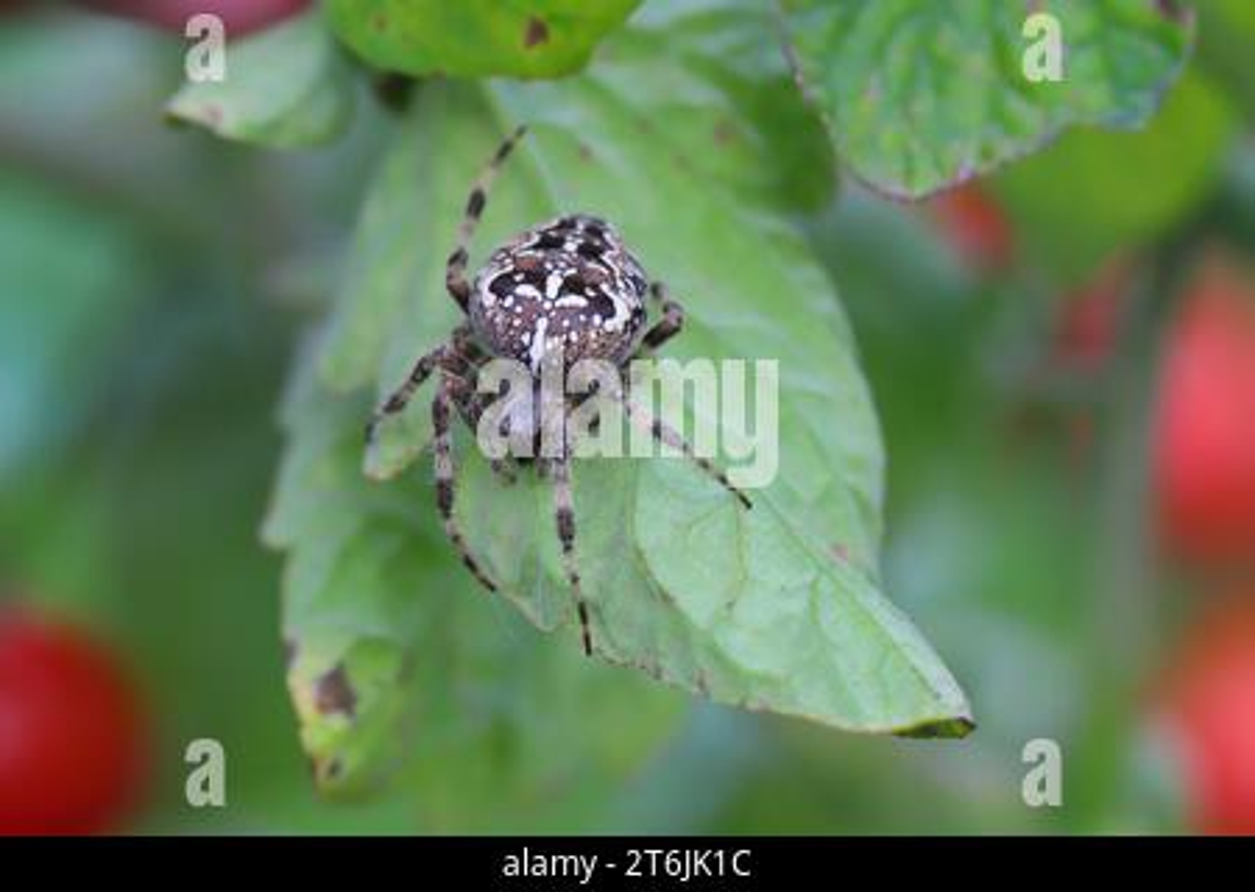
the spider at (525,327) depth (from camera): 0.241 metres
